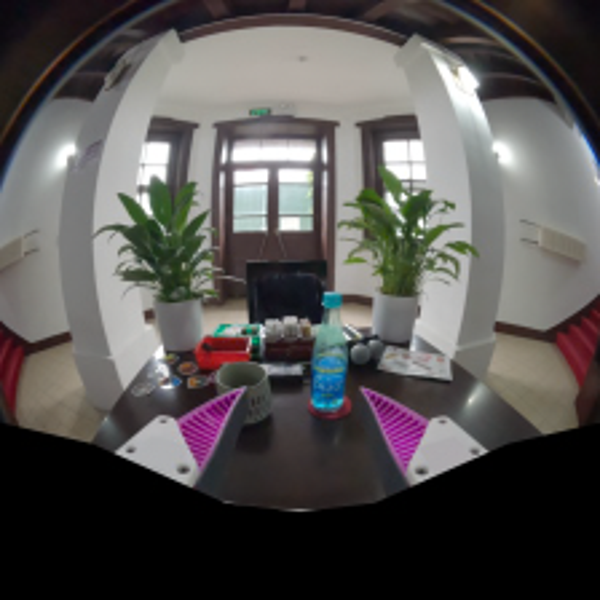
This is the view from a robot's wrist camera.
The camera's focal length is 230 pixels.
Which is closer to where the photo was taken from, the point at column 424, row 239 or the point at column 301, row 220?
Answer: the point at column 424, row 239
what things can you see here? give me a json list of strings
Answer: ["bottle of blue liquid", "red coaster", "cup", "dark table", "potted plants", "double door", "windows", "pillars", "wall lights", "green sign", "purple and white gripper fingers"]
What's the camera's distance to the small green sign at column 261, row 111 in meters?
Answer: 2.72 m
What is the true 3D distance from the small green sign at column 261, row 111 to the double door at column 279, row 194 in meters?
Answer: 1.50 m
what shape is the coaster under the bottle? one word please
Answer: round
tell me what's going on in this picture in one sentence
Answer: a gripper with purple and white fingers is over a dark table holding a bottle of blue liquid, a cup and assorted small items, with two potted plants and a double door behind it.
